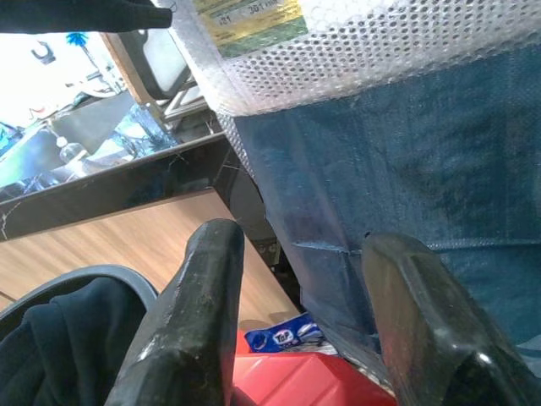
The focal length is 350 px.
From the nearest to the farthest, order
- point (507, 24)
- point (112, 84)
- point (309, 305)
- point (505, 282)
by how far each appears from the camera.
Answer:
point (507, 24)
point (505, 282)
point (309, 305)
point (112, 84)

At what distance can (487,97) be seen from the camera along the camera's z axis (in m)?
0.278

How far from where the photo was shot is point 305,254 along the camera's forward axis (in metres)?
0.479

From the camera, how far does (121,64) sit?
0.460 metres

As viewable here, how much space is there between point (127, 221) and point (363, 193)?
0.523 metres

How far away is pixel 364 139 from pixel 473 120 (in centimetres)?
9.5

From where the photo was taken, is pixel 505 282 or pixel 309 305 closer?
pixel 505 282

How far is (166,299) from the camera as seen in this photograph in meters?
0.063

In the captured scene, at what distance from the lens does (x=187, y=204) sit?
628mm

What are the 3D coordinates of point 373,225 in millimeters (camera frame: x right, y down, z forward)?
(115, 28, 387)

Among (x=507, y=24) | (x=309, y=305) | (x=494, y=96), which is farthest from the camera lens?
(x=309, y=305)

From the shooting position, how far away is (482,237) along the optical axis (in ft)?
1.165

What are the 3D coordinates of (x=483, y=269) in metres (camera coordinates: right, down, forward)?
(0.239, 0.078, 0.377)

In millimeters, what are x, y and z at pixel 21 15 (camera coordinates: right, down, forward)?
(-138, -102, 182)

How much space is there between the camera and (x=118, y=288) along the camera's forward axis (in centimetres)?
23.2

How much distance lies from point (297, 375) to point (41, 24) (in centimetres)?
39.8

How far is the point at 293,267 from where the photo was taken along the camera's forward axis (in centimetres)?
55.1

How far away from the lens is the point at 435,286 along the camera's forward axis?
0.211 feet

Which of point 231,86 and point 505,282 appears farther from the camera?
point 505,282

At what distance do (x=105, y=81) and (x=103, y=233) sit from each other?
1.593 ft

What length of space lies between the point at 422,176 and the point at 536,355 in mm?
301

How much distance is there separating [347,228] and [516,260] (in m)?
0.184

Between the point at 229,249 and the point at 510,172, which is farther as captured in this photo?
the point at 510,172
